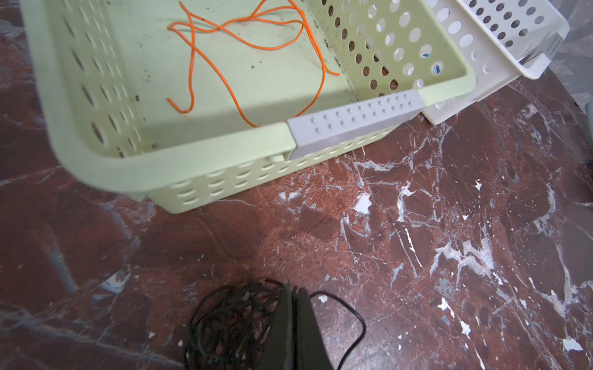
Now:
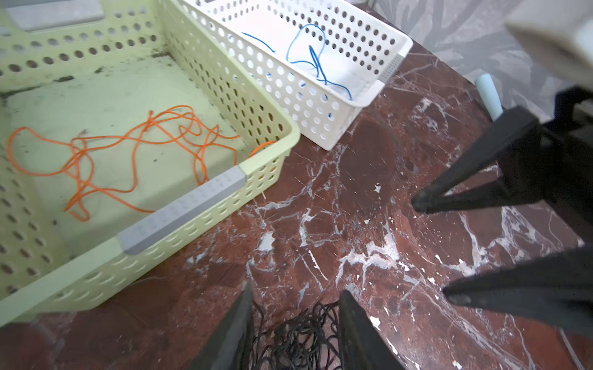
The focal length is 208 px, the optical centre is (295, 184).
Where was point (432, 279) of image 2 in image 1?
[524, 302]
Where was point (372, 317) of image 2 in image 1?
[462, 322]
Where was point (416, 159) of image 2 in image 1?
[518, 167]
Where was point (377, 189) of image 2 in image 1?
[478, 186]
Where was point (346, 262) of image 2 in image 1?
[442, 254]
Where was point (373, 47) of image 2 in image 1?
[508, 21]
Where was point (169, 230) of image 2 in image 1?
[334, 142]
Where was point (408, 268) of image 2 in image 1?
[501, 282]
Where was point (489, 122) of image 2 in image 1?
[590, 154]
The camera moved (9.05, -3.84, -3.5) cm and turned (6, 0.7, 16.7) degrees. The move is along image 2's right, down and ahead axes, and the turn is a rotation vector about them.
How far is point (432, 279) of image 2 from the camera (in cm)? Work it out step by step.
Match in image 1: (524, 302)
Lens distortion: small, but non-square pixels can throw off triangulation
Depth by eye ≈ 22.6 cm
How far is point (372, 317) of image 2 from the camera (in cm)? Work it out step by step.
Match in image 1: (462, 322)
Lens distortion: small, but non-square pixels can throw off triangulation
Depth by eye ≈ 19.7 cm
